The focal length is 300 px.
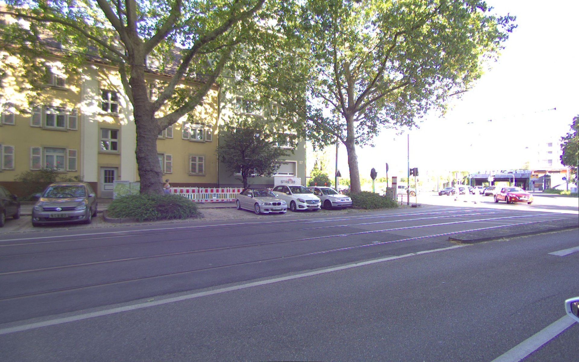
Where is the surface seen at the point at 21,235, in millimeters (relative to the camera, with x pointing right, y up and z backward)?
(-7335, -1371, -8062)

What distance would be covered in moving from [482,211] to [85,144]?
1053 inches

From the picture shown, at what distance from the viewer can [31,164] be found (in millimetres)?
20733

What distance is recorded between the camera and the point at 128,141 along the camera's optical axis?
78.4 feet

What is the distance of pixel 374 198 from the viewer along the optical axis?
67.4 feet

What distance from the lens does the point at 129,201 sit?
42.0 ft

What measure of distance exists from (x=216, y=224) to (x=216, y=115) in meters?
19.8

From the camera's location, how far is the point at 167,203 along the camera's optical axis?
1339 centimetres

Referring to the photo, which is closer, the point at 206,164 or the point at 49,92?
the point at 49,92

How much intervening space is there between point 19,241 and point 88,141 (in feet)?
59.4

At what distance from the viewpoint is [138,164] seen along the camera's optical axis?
1397cm

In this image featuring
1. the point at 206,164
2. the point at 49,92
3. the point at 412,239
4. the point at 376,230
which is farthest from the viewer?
the point at 206,164

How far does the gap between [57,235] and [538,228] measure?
46.9ft

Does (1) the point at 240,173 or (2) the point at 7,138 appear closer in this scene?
(2) the point at 7,138

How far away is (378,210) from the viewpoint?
56.5 ft

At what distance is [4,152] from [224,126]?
51.1 feet

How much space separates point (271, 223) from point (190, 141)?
1889 centimetres

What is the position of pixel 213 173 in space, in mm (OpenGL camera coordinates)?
(-7316, 920, -27867)

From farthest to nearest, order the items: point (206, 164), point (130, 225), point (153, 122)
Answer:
point (206, 164)
point (153, 122)
point (130, 225)

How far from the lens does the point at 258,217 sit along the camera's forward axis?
1295 cm

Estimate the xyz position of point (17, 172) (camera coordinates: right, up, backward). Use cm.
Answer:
(-1882, 68, -2041)

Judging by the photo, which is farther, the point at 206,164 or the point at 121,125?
the point at 206,164

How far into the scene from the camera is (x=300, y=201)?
57.1ft
